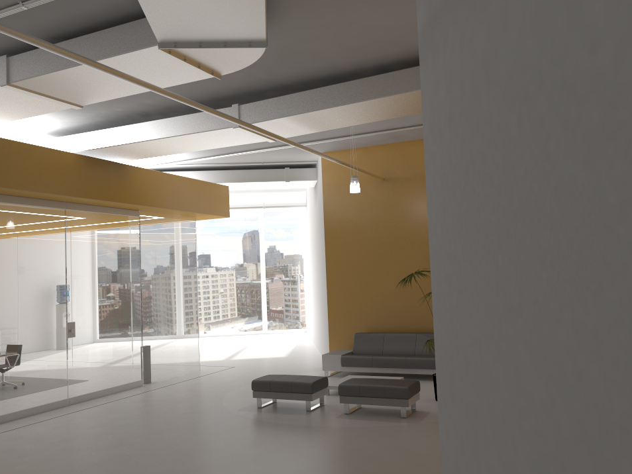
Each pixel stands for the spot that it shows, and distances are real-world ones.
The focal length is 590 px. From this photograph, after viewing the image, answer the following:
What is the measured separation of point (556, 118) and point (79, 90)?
5777 millimetres

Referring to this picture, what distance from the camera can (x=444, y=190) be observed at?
3830 millimetres

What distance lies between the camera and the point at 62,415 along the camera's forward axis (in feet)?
28.6

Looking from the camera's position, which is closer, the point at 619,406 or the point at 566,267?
the point at 619,406

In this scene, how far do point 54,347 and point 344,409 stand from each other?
15.5 feet

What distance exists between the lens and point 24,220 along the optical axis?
29.3ft

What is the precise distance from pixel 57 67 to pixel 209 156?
631 centimetres

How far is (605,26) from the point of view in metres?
1.96

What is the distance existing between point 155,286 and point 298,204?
7101 millimetres

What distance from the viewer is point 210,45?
549 centimetres

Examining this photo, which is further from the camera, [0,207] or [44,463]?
[0,207]

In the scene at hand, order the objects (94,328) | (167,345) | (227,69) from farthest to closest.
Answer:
1. (167,345)
2. (94,328)
3. (227,69)

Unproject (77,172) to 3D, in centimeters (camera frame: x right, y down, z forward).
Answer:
(-375, -102, 928)

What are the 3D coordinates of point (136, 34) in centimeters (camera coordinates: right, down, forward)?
(-170, -193, 559)

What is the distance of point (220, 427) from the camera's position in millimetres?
7584

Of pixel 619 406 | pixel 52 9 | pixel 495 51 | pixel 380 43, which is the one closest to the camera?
pixel 619 406

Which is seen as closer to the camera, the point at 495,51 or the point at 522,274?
the point at 522,274

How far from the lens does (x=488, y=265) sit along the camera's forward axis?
10.2 ft

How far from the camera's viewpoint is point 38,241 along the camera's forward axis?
9.12m

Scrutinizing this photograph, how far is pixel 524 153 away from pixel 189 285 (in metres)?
10.5

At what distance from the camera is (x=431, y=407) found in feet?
27.0

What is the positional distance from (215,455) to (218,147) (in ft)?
16.0

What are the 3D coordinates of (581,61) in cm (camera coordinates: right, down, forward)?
(96, -63, 212)
